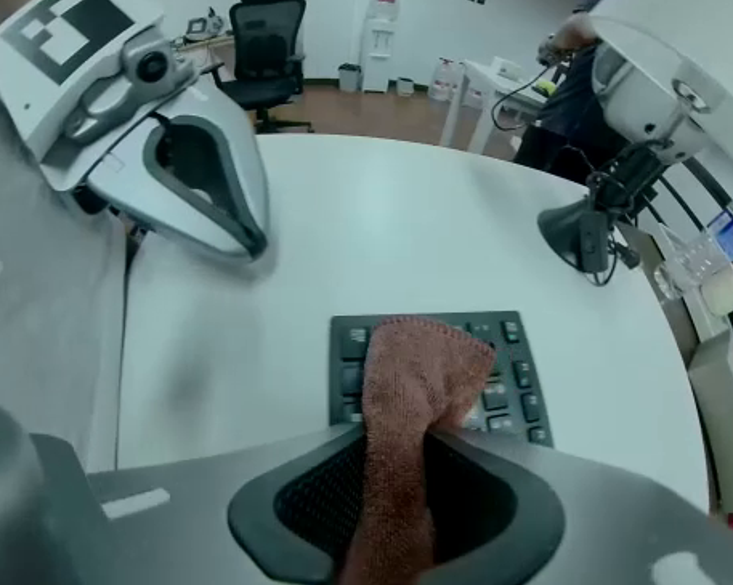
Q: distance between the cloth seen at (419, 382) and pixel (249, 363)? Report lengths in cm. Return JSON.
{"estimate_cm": 10.6}
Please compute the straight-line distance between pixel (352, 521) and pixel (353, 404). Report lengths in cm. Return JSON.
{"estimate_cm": 5.5}
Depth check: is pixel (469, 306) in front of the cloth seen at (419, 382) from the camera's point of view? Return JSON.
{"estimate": false}
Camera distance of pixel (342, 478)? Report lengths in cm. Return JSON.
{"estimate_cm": 7.3}
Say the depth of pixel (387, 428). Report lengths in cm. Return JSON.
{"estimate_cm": 9.4}
